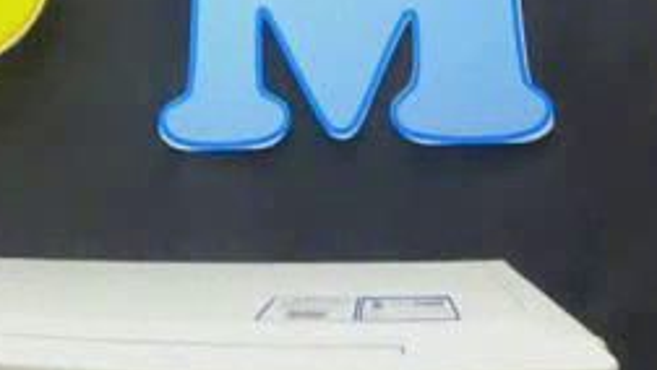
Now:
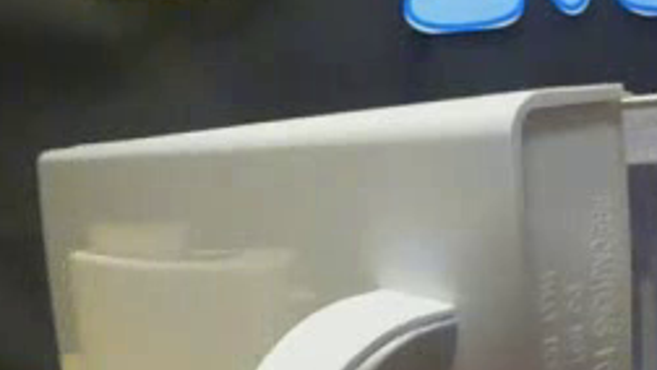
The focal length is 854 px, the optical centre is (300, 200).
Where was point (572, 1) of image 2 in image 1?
[341, 124]
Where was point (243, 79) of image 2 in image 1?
out of view
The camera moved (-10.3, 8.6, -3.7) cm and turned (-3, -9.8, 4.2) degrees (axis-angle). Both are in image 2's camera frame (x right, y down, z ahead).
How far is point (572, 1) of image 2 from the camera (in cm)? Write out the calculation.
In image 1: (341, 124)
Lens distortion: too large to triangulate
Estimated depth ≈ 73.9 cm
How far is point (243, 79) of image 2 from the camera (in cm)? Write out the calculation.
In image 1: out of view, so can't triangulate
Estimated depth ≈ 82.3 cm
